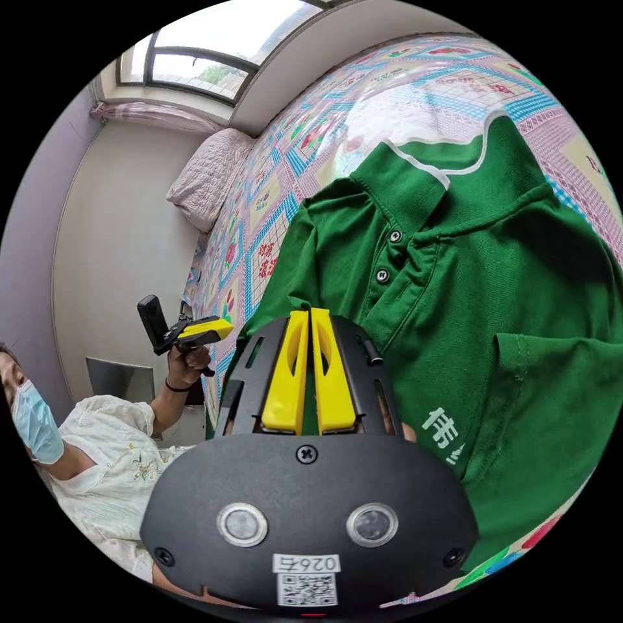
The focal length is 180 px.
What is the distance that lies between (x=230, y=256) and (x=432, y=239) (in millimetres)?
771

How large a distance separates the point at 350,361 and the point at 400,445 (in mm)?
44

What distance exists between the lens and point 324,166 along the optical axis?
29.9 centimetres

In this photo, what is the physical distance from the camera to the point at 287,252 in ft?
0.98

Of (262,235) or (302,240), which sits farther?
(262,235)

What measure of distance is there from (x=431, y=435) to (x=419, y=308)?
4.18 inches

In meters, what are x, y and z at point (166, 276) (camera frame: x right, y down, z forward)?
(-1.931, -0.529, 1.916)

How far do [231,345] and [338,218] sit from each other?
43.9 centimetres

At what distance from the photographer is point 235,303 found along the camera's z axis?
1.735 ft

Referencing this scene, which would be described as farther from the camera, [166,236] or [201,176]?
[166,236]

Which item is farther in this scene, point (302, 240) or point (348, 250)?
point (302, 240)

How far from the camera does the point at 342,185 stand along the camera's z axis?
208 millimetres

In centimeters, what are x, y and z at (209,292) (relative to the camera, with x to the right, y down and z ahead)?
(-60.3, -14.0, 96.5)

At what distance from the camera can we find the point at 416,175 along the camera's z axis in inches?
5.63

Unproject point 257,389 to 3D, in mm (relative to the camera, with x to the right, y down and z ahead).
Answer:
(-23, 30, 71)

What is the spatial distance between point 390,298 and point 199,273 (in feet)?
7.51

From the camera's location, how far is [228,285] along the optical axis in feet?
2.14

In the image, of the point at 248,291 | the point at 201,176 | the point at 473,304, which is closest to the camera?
the point at 473,304

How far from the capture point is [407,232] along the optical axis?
0.15 m

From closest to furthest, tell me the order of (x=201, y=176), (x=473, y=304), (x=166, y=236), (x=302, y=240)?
1. (x=473, y=304)
2. (x=302, y=240)
3. (x=201, y=176)
4. (x=166, y=236)

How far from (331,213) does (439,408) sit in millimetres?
266

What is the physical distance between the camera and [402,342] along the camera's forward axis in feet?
0.46

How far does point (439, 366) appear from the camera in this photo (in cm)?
12.0
